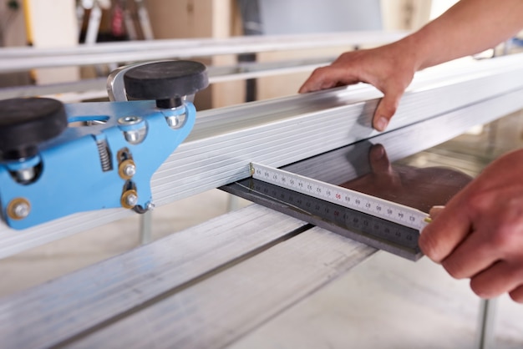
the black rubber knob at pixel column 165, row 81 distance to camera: 55 cm
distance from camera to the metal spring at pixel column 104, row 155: 55 cm
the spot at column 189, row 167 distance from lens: 65 cm
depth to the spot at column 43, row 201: 52 cm
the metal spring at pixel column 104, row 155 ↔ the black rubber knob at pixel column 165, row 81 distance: 7 cm
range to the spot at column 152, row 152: 58 cm
